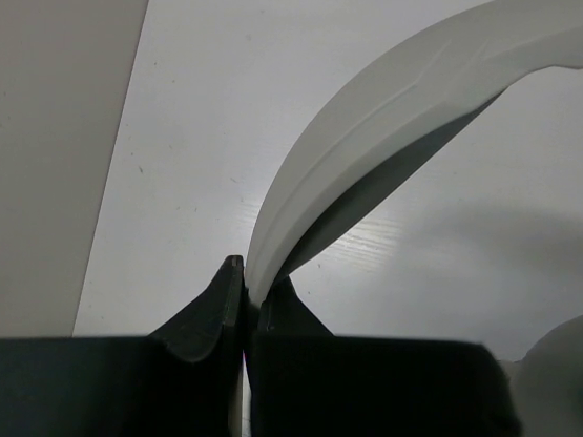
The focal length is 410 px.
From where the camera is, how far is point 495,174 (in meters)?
0.387

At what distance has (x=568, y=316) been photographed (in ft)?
1.172

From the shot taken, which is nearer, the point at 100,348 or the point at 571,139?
the point at 100,348

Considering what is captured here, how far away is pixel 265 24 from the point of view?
47.4 centimetres

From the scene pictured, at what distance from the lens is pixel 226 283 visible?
115mm

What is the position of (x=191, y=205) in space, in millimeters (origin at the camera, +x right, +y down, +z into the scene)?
(-116, -15, 473)

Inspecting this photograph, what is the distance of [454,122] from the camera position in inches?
3.09

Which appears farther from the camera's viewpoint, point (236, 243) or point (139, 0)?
point (139, 0)

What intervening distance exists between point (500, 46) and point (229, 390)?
81 mm

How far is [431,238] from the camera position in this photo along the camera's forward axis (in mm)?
396

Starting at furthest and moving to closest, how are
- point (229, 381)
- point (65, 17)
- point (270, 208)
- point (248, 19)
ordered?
point (248, 19)
point (65, 17)
point (270, 208)
point (229, 381)

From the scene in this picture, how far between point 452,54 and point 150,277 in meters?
0.455

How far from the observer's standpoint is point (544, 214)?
37.2 cm

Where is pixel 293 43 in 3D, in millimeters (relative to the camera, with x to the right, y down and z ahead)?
(2, -195, 461)

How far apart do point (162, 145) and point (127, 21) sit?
0.165m

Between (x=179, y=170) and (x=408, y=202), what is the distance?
0.261m

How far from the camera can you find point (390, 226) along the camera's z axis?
408 millimetres

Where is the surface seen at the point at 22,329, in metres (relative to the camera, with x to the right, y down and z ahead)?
(-0.288, 0.119, 0.425)

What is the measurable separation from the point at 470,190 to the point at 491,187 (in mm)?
18

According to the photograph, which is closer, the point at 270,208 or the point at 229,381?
the point at 229,381

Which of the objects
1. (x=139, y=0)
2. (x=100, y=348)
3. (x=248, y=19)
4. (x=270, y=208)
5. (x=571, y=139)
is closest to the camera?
(x=100, y=348)

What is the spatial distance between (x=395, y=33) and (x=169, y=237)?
332mm

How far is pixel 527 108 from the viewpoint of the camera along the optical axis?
0.386 m
